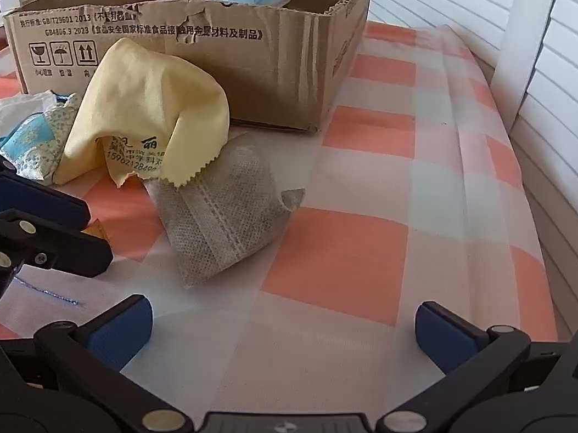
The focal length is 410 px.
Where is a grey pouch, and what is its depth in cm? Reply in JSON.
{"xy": [230, 211], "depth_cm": 17.2}
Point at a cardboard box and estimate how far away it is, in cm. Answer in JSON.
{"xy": [279, 63], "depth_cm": 22.0}
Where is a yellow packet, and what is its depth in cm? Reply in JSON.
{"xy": [154, 115], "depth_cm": 19.5}
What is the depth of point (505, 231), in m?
0.19
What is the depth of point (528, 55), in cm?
30.3
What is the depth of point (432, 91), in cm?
31.1
